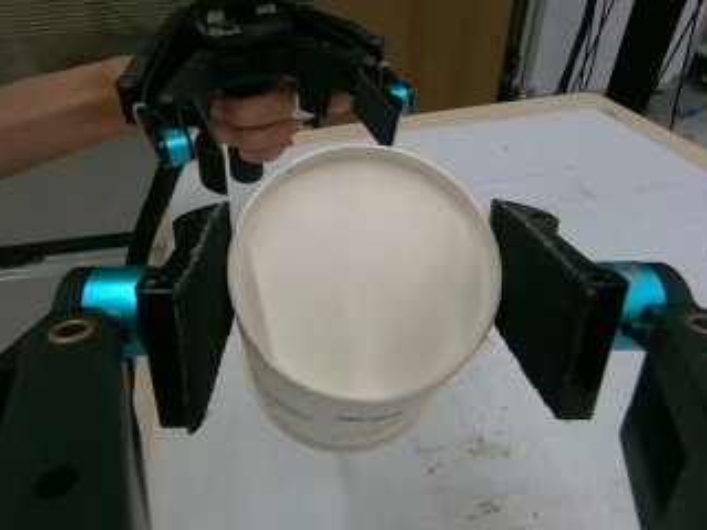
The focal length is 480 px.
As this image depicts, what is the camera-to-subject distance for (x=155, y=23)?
2.174 metres

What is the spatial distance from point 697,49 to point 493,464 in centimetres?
299.1

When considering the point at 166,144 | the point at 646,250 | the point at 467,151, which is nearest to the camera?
the point at 166,144

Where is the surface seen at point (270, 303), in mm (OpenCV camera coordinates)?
(-16, 7, 92)

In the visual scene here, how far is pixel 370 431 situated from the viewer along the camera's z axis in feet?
0.334

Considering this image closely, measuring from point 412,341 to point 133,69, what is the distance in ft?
0.659

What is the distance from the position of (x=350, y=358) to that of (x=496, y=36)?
2064 mm

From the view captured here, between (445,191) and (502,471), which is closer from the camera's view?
(445,191)

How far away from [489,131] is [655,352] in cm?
53.1

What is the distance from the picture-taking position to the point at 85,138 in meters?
0.336

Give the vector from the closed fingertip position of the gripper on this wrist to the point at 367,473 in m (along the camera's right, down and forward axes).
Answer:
(0.006, 0.100, 0.132)

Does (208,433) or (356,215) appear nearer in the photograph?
(356,215)

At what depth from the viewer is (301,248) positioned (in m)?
0.095

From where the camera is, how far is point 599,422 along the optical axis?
266 mm

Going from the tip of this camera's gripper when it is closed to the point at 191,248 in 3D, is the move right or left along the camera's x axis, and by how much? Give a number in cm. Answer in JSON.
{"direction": "left", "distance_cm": 2.9}

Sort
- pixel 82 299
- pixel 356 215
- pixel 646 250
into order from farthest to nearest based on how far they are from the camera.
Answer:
pixel 646 250 > pixel 356 215 > pixel 82 299

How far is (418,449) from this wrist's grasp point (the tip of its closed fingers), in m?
0.172

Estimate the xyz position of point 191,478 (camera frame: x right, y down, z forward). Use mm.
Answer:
(-84, 110, 243)

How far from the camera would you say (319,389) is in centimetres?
8.7

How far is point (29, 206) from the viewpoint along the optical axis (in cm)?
162.3

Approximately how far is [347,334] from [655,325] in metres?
0.049

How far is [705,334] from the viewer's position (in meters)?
0.069

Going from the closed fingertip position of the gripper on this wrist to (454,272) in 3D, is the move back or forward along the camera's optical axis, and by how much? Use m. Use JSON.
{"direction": "back", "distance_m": 0.017}

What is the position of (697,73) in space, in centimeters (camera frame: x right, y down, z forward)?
(174.4, -97.4, 254.7)

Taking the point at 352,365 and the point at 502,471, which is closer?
the point at 352,365

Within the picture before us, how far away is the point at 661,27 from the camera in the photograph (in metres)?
1.237

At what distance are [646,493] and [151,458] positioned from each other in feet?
0.803
